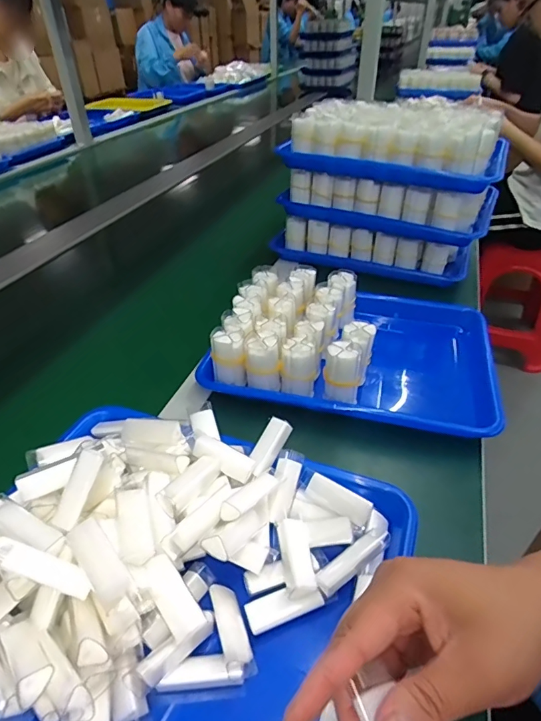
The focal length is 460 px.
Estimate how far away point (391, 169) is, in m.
0.656
